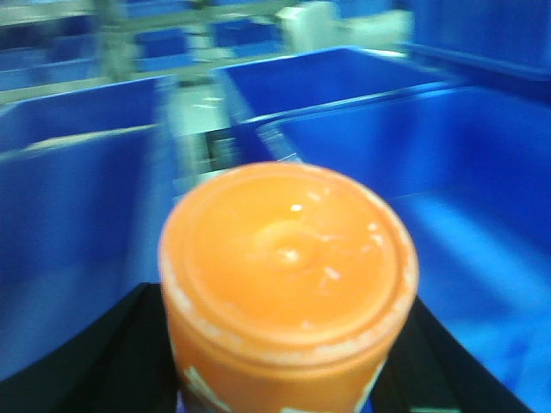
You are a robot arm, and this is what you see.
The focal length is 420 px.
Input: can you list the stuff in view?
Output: i see an orange-capped container, dark gripper fingers, several blue bins and some blurry racks in the back.
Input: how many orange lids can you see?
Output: there's just one orange lid.
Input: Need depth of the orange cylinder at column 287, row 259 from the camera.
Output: 3.4 inches
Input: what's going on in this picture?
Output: a round orange-topped container is up close between dark gripper fingers, with blurry blue bins behind it.
